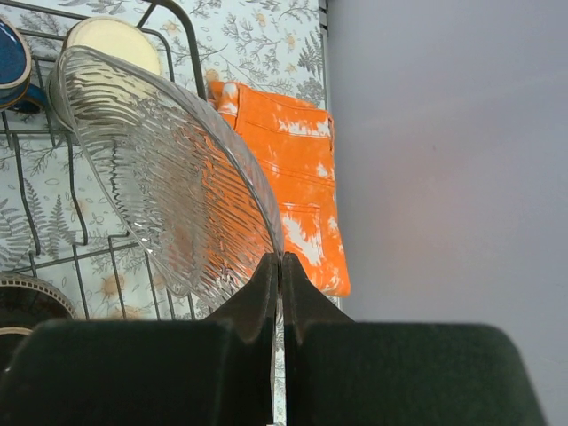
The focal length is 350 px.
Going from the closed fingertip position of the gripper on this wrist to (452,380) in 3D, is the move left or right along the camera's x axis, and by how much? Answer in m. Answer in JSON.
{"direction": "right", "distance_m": 0.016}

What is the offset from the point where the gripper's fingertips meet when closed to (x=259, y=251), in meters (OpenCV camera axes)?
(-0.010, -0.003, 0.012)

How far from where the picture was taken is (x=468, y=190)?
462mm

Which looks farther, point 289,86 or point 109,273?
point 289,86

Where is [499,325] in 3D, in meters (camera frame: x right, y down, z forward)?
(0.275, 0.139, 0.441)

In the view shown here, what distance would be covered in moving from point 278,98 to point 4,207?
1.032 ft

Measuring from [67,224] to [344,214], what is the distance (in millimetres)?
420

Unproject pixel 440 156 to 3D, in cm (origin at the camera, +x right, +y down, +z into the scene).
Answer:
(21.9, -8.4, 48.6)

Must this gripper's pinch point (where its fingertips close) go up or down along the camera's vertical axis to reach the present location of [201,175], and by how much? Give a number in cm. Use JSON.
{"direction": "up", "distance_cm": 3.9}

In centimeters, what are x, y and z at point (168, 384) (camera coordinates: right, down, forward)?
(-1.0, 1.5, 3.1)

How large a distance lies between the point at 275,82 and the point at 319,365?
1.667 feet

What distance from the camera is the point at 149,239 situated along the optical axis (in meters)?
0.201

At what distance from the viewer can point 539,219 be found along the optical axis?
407 mm

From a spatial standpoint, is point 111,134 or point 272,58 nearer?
point 111,134

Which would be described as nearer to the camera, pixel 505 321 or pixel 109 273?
pixel 109 273

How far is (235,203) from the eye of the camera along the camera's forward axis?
159 mm

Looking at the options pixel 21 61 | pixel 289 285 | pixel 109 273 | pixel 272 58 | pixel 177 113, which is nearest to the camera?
pixel 289 285

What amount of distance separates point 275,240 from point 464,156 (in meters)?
0.416

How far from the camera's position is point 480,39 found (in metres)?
0.446

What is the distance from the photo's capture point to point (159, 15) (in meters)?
0.383

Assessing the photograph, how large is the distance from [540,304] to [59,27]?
589 mm

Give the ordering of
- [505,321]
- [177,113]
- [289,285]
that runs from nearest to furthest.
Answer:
[289,285]
[177,113]
[505,321]

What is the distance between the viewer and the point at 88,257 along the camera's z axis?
1.068 feet

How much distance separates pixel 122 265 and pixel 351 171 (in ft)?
1.289

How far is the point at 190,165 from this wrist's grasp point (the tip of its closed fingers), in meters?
0.063

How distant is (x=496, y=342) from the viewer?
0.109 feet

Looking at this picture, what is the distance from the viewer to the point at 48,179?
12.07 inches
